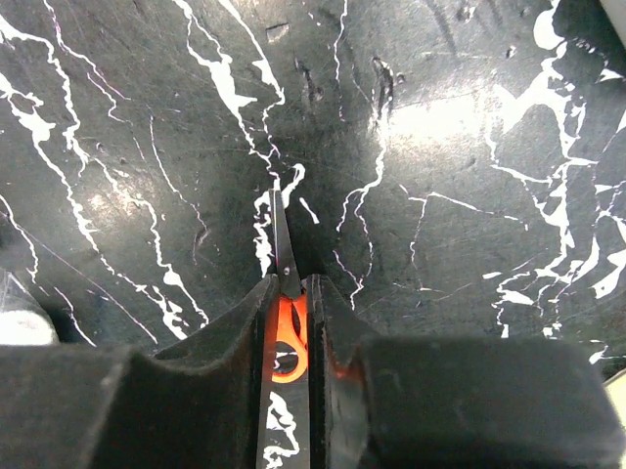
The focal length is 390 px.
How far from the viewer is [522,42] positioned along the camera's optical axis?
4.16 inches

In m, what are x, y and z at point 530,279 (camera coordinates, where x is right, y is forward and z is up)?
(0.083, 0.147, -0.016)

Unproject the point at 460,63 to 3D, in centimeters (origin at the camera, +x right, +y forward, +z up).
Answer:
(4.2, 10.9, 5.0)

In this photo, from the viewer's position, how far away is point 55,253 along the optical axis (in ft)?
0.491

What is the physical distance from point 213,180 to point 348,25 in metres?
0.064

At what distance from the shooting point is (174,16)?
0.106 m

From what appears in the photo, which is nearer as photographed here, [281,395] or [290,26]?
[290,26]

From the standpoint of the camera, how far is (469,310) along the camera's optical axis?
0.155 m

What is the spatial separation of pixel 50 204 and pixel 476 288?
0.535 feet

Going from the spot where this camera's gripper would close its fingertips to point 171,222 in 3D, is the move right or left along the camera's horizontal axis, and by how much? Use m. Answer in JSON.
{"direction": "left", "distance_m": 0.044}

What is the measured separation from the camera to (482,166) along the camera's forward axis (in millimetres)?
124

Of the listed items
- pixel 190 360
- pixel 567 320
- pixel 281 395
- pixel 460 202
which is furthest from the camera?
pixel 281 395

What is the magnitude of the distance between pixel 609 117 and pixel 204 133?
0.124 metres

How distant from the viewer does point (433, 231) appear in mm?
137

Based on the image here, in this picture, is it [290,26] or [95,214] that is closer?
[290,26]

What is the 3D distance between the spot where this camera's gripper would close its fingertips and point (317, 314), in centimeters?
4.1

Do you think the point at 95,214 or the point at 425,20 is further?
the point at 95,214

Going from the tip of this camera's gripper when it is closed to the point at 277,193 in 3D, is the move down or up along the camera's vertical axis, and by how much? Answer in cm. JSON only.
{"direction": "up", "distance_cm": 3.2}

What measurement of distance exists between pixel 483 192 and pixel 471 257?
0.086ft

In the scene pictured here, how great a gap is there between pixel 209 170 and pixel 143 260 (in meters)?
0.049

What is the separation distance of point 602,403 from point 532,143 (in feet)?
0.356

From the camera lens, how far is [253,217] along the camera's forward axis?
0.451 feet

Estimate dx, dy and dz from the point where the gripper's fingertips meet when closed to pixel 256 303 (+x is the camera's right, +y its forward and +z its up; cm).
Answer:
(-0.9, -3.4, -0.3)

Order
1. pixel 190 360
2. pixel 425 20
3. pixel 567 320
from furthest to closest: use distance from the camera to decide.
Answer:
pixel 567 320 > pixel 425 20 > pixel 190 360

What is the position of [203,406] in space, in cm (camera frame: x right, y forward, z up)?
(-1.6, 5.4, -2.4)

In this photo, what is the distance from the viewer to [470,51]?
0.107 m

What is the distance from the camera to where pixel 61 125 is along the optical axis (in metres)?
0.123
